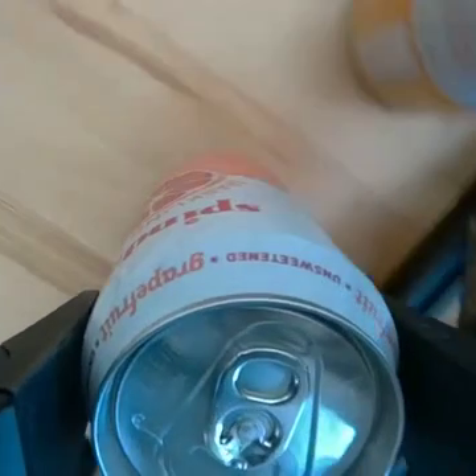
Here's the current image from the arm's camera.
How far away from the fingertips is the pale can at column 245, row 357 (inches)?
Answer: 1.2
